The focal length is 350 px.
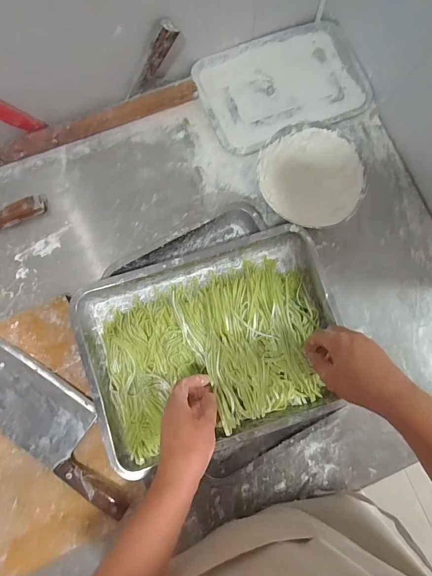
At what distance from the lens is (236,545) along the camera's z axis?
376 millimetres

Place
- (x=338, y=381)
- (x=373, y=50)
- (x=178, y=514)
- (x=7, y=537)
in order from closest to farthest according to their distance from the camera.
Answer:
(x=178, y=514) → (x=338, y=381) → (x=7, y=537) → (x=373, y=50)

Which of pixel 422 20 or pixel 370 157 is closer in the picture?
pixel 422 20

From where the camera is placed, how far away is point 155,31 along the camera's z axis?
1.904 ft

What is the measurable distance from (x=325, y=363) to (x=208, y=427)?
0.16 meters

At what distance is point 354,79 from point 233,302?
21.14 inches

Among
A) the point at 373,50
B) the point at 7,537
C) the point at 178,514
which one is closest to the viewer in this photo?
the point at 178,514

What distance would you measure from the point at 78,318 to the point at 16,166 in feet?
1.15

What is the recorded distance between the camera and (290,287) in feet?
1.88

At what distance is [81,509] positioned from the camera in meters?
0.55

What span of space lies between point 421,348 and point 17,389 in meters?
0.68

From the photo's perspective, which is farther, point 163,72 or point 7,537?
point 163,72

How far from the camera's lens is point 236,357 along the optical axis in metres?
0.53

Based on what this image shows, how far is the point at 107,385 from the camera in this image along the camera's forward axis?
528 mm

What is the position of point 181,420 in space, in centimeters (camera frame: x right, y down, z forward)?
(-4.1, 15.9, 42.0)

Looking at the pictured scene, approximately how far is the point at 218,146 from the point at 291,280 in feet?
0.97

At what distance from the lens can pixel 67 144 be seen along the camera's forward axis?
2.175ft

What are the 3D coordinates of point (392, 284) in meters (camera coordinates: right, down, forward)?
(0.320, -0.006, 0.639)

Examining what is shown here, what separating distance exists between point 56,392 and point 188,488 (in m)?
0.29

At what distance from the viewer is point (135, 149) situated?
0.66m

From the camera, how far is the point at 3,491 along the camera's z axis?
547 millimetres

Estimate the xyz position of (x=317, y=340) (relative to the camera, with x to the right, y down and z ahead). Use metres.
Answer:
(0.136, 0.070, 0.471)

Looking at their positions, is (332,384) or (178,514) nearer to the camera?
(178,514)
